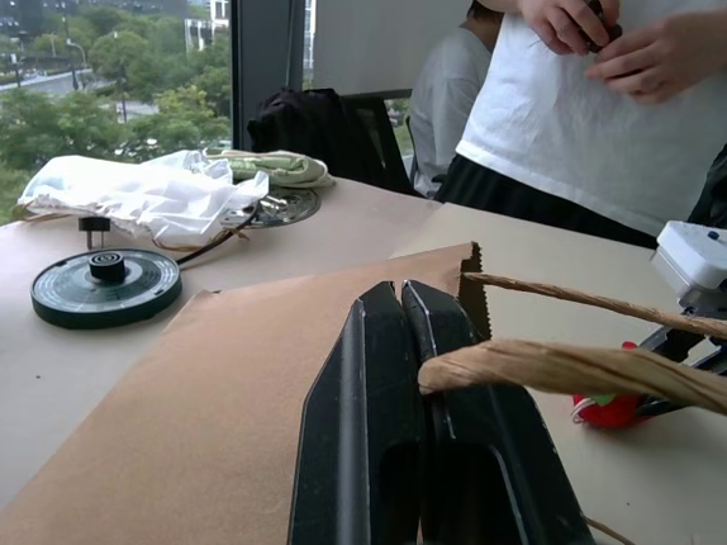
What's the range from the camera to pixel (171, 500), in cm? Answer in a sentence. The camera is separated from pixel (171, 500) by 13.0 cm.
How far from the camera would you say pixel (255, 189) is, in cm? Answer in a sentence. Measured from the camera, pixel (255, 189) is 58.6 cm away.
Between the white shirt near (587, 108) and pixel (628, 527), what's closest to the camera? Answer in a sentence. Measured from the camera, the closer of the white shirt near (587, 108) and pixel (628, 527) is pixel (628, 527).
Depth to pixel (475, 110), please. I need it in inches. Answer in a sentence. Pixel (475, 110) has a depth from the camera of 31.4 in.
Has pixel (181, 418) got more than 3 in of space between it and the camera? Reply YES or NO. YES
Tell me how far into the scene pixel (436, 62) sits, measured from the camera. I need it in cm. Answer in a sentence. From where the picture was taken, pixel (436, 62) is about 100.5 cm away.
